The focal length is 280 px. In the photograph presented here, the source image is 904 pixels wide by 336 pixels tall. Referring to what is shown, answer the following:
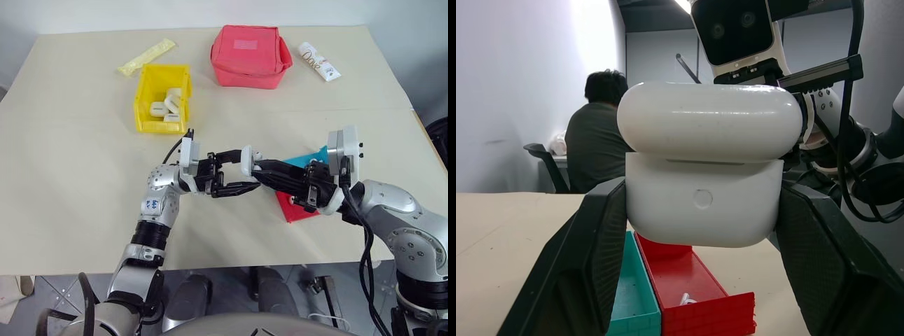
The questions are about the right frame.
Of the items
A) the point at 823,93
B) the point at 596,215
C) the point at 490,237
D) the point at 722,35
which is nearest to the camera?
the point at 596,215

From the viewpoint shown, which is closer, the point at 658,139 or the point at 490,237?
the point at 658,139

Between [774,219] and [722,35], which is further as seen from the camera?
[722,35]

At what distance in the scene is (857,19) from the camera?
0.138 meters

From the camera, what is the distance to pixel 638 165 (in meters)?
0.090

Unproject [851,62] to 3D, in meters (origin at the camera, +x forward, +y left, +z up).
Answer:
(0.125, -0.081, 0.050)

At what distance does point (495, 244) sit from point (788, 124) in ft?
1.525

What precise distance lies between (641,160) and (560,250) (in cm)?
3.7

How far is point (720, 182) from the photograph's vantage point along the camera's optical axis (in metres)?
0.086

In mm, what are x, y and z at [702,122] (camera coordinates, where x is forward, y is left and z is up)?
(75, -7, 13)

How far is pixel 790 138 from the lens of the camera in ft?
0.254

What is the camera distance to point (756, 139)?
2.96 inches

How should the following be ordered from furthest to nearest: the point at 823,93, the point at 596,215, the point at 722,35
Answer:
the point at 823,93, the point at 722,35, the point at 596,215

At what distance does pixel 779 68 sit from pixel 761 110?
0.101 meters

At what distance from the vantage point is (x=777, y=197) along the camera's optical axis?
0.293ft

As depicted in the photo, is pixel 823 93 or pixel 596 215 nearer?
pixel 596 215

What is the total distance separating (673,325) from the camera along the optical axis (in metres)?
0.200

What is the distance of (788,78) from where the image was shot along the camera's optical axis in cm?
15.1

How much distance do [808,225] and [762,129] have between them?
0.094ft

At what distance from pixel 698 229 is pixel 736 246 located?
1.4cm

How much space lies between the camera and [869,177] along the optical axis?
10.84 inches

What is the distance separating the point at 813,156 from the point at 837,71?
173 mm

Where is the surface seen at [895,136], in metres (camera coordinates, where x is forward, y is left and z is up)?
(0.263, -0.212, 0.033)
